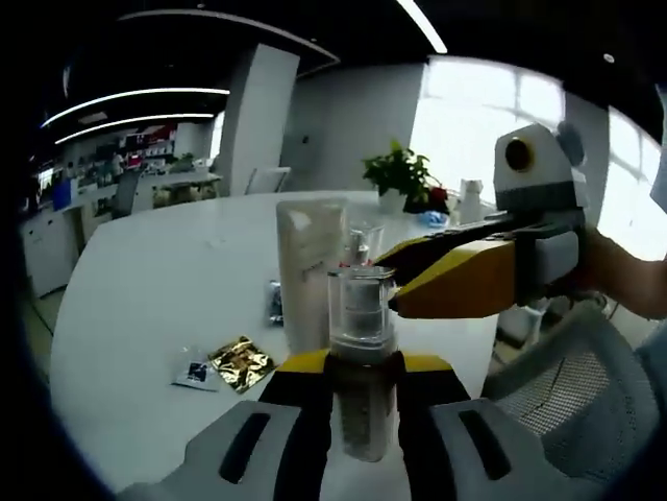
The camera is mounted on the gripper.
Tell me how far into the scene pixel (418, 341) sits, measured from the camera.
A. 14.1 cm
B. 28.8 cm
B.
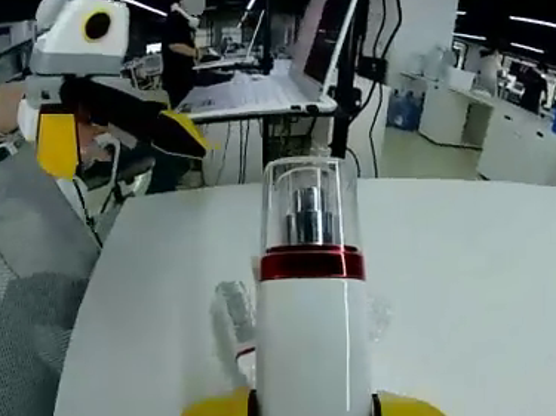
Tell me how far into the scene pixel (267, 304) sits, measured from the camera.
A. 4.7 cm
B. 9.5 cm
B.
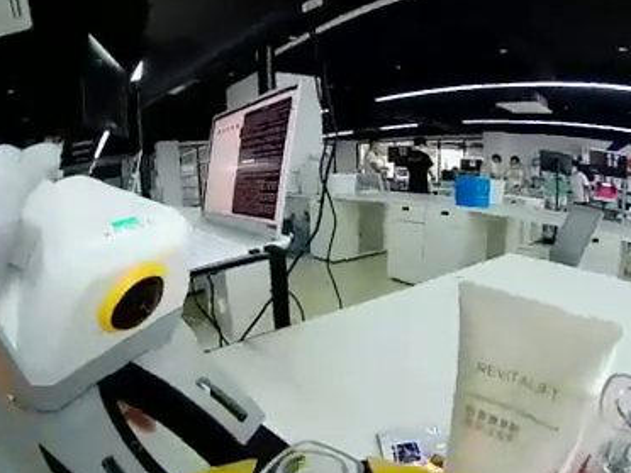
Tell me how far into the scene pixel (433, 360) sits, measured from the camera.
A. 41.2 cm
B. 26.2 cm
A.
